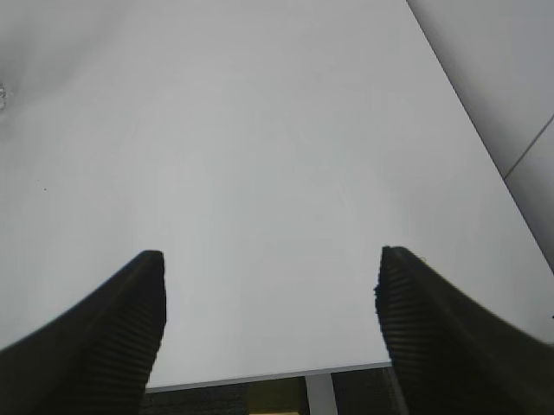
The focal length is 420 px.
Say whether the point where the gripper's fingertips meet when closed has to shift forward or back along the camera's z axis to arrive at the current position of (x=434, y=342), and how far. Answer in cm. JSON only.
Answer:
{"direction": "back", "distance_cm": 3.5}

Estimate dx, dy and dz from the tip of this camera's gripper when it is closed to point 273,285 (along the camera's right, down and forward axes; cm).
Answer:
(-0.4, 5.5, 23.9)

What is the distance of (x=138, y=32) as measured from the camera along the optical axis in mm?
558

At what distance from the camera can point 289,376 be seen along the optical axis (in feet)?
1.071

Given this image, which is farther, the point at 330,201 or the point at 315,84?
the point at 315,84

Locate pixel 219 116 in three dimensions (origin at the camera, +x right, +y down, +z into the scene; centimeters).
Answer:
(-6.7, -8.4, 47.6)

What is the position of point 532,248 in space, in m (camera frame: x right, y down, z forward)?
(0.232, 0.052, 0.392)

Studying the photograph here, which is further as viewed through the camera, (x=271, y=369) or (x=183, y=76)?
(x=183, y=76)

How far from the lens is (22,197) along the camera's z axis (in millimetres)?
400

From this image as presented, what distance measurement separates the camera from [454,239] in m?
0.394

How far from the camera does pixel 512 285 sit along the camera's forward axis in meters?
0.370

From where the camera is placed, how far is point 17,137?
44.4 centimetres

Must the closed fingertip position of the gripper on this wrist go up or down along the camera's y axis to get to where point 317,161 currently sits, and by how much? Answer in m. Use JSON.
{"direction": "up", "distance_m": 0.057}

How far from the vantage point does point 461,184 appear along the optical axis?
0.433m

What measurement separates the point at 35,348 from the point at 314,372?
0.933 feet

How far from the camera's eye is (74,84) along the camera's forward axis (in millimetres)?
494

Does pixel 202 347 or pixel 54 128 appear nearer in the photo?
pixel 202 347

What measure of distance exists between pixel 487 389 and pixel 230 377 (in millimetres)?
283

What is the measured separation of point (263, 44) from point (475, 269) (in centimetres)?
37.1

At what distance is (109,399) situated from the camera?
83mm

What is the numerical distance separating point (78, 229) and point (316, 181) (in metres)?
0.226

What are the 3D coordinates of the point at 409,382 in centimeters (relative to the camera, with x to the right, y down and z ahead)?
(3.1, 4.5, 10.1)

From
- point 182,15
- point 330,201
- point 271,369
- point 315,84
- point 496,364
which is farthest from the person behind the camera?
point 182,15

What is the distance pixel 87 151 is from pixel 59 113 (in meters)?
0.069

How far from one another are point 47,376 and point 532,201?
50.1cm

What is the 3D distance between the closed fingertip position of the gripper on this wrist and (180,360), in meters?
0.237

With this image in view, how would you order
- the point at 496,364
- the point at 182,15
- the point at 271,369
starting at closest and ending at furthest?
the point at 496,364 < the point at 271,369 < the point at 182,15
